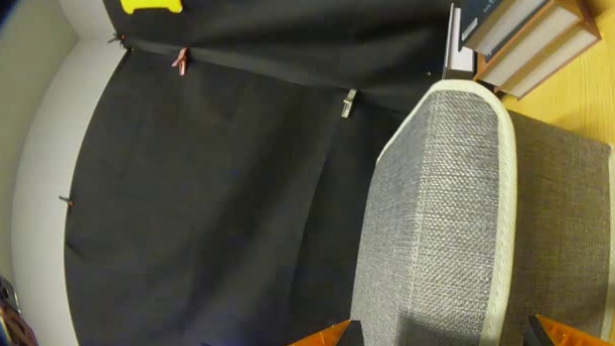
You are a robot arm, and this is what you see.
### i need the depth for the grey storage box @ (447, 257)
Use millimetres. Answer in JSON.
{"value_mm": 150}

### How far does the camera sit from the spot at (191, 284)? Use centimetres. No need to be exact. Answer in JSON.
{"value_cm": 111}

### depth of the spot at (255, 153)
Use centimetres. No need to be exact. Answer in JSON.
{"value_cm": 120}

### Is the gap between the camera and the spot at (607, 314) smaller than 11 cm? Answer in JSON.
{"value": false}

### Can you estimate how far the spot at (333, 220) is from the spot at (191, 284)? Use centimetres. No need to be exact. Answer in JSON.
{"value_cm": 60}

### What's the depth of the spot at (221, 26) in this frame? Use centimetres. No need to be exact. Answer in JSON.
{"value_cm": 107}

